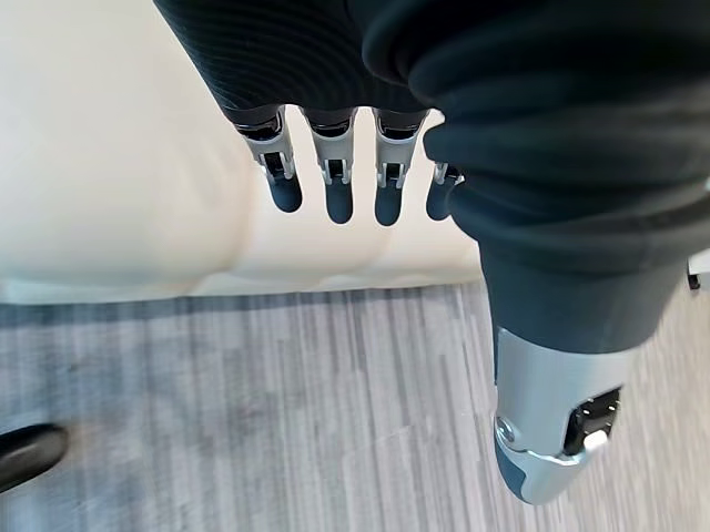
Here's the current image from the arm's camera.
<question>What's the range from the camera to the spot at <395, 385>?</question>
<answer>34.0 inches.</answer>
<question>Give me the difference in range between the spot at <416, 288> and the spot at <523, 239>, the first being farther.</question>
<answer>35.1 inches.</answer>
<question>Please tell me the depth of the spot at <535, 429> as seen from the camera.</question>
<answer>3.7 inches.</answer>
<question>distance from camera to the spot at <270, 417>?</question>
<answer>25.9 inches.</answer>
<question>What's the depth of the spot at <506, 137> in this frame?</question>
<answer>2.2 inches.</answer>
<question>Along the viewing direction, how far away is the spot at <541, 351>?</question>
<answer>3.0 inches.</answer>
